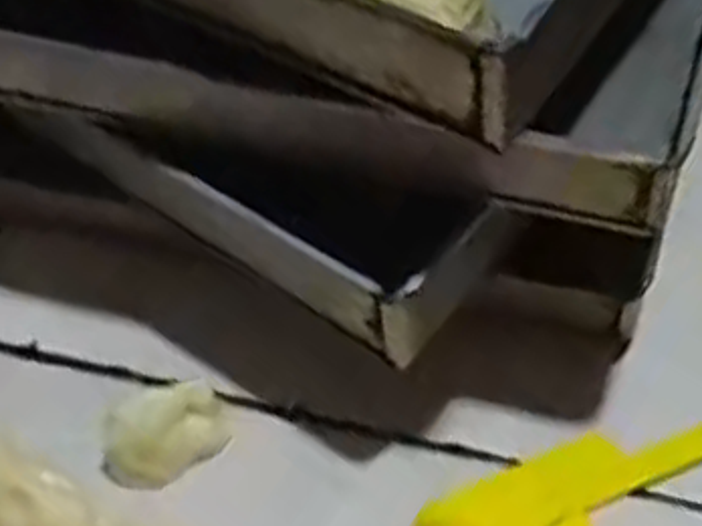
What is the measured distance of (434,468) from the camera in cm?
55.3

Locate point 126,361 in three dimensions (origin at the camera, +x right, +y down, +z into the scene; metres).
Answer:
(-0.107, 0.047, 0.609)

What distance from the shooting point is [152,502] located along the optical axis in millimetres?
556

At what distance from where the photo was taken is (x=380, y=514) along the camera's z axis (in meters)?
0.541

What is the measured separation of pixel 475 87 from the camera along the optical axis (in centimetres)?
41.9

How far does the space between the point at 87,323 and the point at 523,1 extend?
0.274m

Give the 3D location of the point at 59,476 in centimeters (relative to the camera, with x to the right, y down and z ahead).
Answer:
(-12.7, 9.3, 56.4)

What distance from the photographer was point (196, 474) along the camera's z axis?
560 millimetres

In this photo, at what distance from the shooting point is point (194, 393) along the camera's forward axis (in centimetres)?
57.7

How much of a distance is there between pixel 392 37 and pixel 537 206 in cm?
9.9

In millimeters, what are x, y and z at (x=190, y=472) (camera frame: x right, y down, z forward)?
(-70, 92, 561)

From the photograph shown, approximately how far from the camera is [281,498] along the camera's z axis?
54.9cm

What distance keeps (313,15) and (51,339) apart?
0.841ft

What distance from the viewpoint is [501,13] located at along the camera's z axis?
1.600 ft

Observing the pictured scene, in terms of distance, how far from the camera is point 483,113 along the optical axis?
16.79 inches
